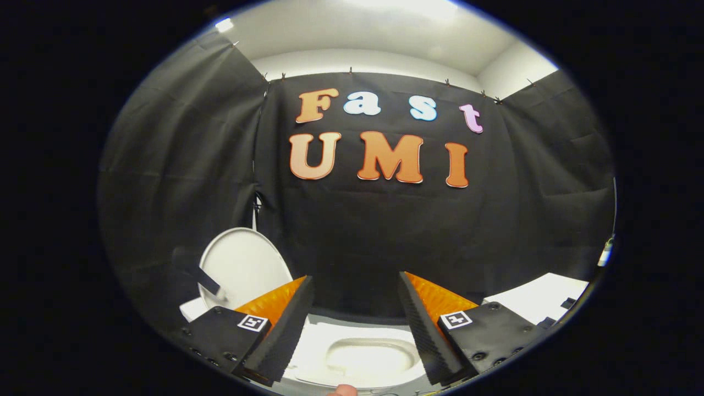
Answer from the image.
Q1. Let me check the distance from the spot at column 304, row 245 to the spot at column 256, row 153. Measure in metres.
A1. approx. 0.863 metres

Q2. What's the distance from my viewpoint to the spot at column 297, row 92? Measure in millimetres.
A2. approx. 1081 millimetres

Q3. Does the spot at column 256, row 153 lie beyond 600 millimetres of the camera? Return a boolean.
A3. true

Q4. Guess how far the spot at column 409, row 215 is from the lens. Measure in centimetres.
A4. approx. 105.8 centimetres

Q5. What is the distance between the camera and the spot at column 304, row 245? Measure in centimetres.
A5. approx. 117.2 centimetres

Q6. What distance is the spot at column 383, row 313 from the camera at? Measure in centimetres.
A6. approx. 110.5 centimetres

